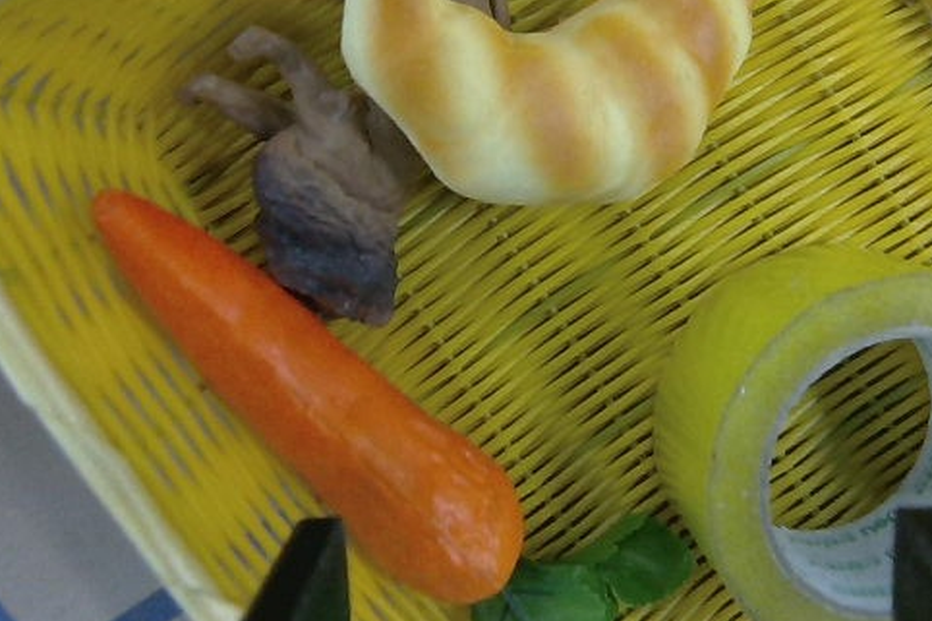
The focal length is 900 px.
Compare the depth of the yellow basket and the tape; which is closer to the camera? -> The yellow basket
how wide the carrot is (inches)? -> About 1.3 inches
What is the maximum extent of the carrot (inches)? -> About 5.4 inches
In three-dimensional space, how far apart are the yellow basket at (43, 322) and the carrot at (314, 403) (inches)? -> About 2.6 inches
